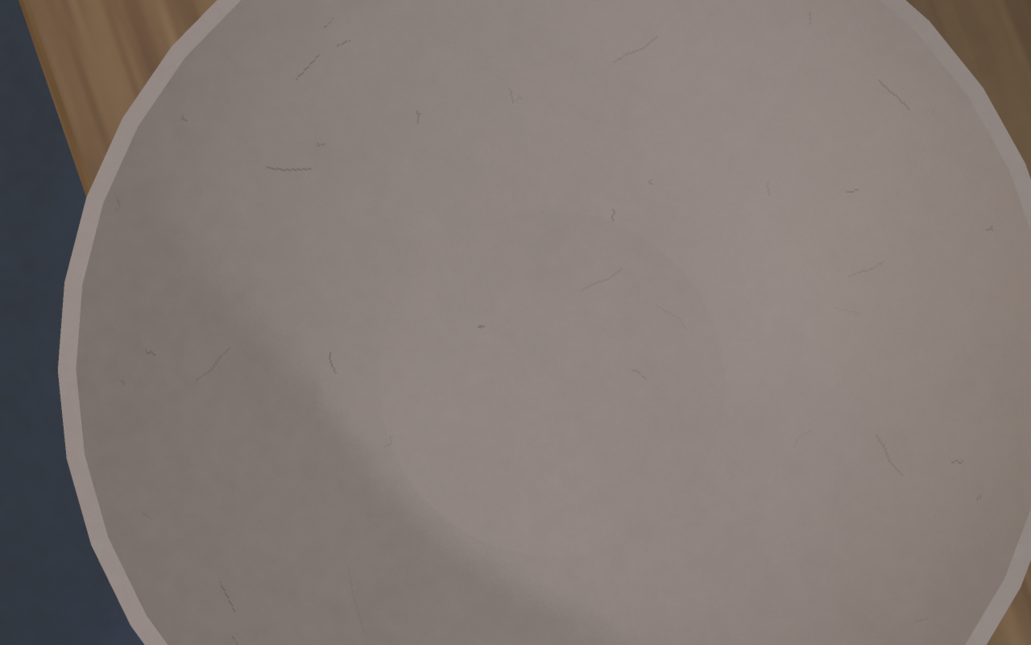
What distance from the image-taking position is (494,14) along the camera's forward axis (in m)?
0.35

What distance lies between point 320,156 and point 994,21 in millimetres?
141

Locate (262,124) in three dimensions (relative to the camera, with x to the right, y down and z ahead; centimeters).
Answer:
(-4.7, -3.7, 34.6)

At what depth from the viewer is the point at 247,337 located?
1.166 ft

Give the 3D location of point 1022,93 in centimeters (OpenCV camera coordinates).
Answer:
(10.3, -4.7, 38.2)

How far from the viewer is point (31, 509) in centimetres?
120.0

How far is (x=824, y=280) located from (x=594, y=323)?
1.79 inches

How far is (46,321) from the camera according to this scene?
121.5cm

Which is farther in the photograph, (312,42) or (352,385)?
(352,385)

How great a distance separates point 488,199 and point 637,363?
0.04m

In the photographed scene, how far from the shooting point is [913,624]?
0.33 metres

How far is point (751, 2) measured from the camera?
1.127 feet

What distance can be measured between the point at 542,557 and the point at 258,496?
0.185 feet

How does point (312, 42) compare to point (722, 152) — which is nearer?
point (312, 42)

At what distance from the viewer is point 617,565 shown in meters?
0.36

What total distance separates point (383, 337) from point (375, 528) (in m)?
0.04

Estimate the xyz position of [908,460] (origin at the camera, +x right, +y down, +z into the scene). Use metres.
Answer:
(0.073, 0.026, 0.347)

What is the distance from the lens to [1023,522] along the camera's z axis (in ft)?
1.03

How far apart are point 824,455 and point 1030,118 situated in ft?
0.28

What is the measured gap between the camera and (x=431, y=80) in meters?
0.36
